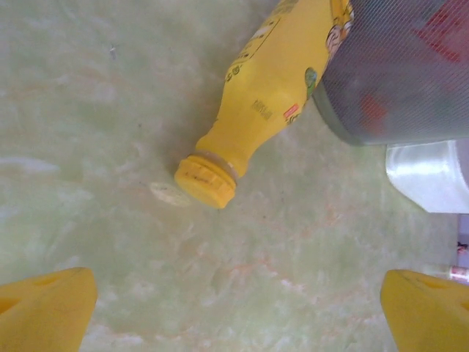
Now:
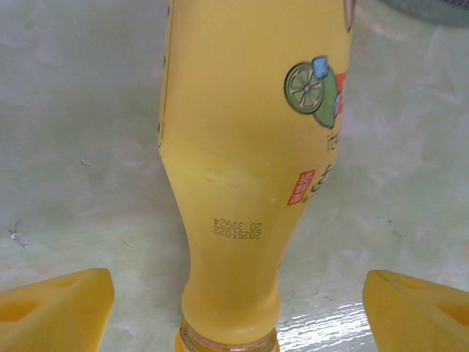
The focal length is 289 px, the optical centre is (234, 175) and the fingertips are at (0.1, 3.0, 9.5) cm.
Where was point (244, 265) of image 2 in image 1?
[253, 130]
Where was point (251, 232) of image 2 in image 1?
[266, 115]
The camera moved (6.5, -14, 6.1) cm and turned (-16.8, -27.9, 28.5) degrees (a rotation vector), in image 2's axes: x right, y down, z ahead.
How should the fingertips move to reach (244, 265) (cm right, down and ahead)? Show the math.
Same point in image 1: (253, 130)
Lens distortion: small
Without the rotation = (253, 130) rotated by (16.8, 27.9, -28.5) degrees = (359, -22)
Shift in y = -22 − 265 = -287 px
Pixels from centre = -22 − 175 = -197 px
Depth = (focal length × move down − pixels from centre × move ahead) ÷ shift = (289 × (-14) − (-197) × 6.1) ÷ (-287) = (-4046 − (-1201.7)) ÷ (-287) = -2844.3 ÷ (-287) = 9.9 cm
Right of the camera = (x − centre x) × depth ÷ focal length = (244 − 234) × 9.9 ÷ 289 = 0.3 cm
Down from the camera = (y − centre y) × depth ÷ focal length = (265 − 175) × 9.9 ÷ 289 = 3.1 cm
From the fingertips = (right, down, depth) − fingertips = (0.3, 3.1, 9.9) − (0.1, 3.0, 9.5) = (0.2, 0.1, 0.4) cm
Would the fingertips close on that exact spot? yes
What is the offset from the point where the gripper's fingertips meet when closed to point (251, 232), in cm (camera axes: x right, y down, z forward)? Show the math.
Same point in image 1: (266, 115)
Lens distortion: small
Without the rotation = (266, 115) rotated by (16.8, 27.9, -28.5) degrees = (367, -53)
Shift in y = -53 − 232 = -285 px
Pixels from centre = -53 − 175 = -228 px
Depth = (focal length × move down − pixels from centre × move ahead) ÷ shift = (289 × (-14) − (-228) × 6.1) ÷ (-285) = (-4046 − (-1390.8)) ÷ (-285) = -2655.2 ÷ (-285) = 9.3 cm
Right of the camera = (x − centre x) × depth ÷ focal length = (251 − 234) × 9.3 ÷ 289 = 0.5 cm
Down from the camera = (y − centre y) × depth ÷ focal length = (232 − 175) × 9.3 ÷ 289 = 1.8 cm
From the fingertips = (right, down, depth) − fingertips = (0.5, 1.8, 9.3) − (0.1, 3.0, 9.5) = (0.4, -1.2, -0.2) cm
Would the fingertips close on that exact spot? maybe
